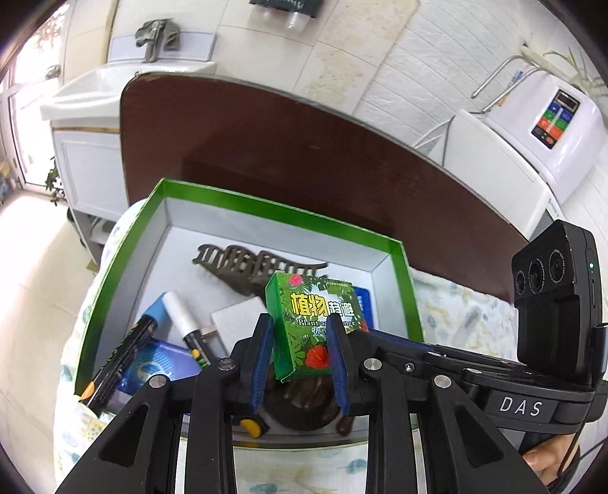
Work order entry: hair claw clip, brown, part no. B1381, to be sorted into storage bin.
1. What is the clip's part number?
The clip's part number is B1381.
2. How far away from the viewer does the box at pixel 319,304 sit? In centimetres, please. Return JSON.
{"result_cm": 13.6}
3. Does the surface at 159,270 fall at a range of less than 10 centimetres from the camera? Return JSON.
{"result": false}
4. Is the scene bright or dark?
The scene is brightly lit.
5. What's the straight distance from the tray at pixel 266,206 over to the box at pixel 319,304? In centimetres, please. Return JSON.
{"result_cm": 11.8}
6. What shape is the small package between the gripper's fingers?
It is a rectangular box.
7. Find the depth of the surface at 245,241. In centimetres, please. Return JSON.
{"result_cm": 25.3}
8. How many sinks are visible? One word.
One
